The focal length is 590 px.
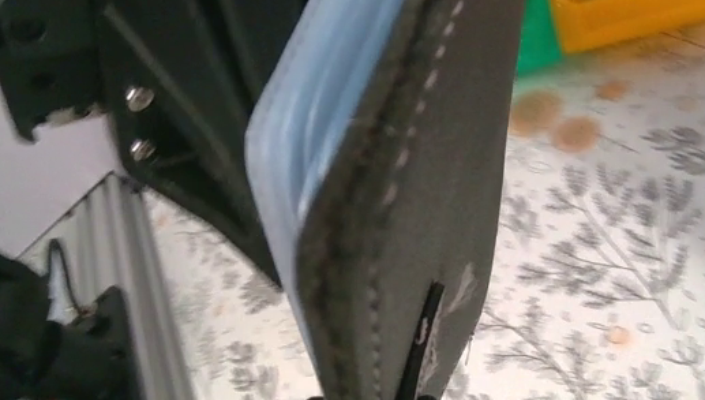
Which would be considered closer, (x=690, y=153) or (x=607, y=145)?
(x=690, y=153)

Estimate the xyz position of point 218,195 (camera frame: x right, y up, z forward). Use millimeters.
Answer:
(-37, 1, 163)

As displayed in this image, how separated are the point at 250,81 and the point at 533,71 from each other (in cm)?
32.4

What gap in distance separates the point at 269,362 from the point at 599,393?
22.3 cm

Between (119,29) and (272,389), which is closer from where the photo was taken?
(119,29)

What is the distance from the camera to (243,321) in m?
0.448

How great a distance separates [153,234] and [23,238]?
245 millimetres

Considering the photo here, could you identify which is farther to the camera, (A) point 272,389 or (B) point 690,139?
(A) point 272,389

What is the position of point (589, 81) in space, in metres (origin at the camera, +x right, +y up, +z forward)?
(0.159, 0.079, 0.389)

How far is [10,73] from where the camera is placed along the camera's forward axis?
0.158 meters

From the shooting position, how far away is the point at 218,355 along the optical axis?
441 millimetres

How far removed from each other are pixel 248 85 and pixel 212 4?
0.080 feet

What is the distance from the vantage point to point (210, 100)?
0.459ft

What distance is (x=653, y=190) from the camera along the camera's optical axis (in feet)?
1.047

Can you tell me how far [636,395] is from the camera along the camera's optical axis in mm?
266

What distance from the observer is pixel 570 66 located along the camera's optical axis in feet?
1.332

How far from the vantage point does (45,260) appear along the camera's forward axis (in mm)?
688

